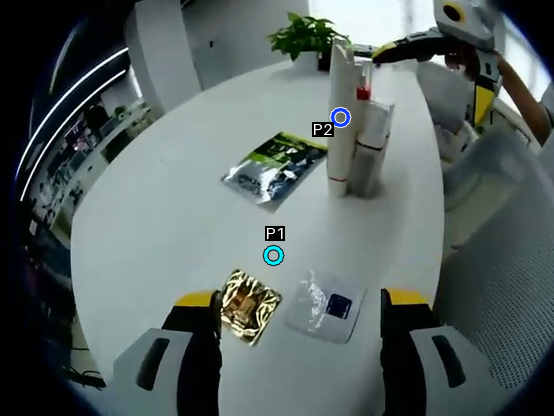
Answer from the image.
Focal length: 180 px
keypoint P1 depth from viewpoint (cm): 19.9
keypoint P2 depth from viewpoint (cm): 14.3
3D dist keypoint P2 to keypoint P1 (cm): 15.6
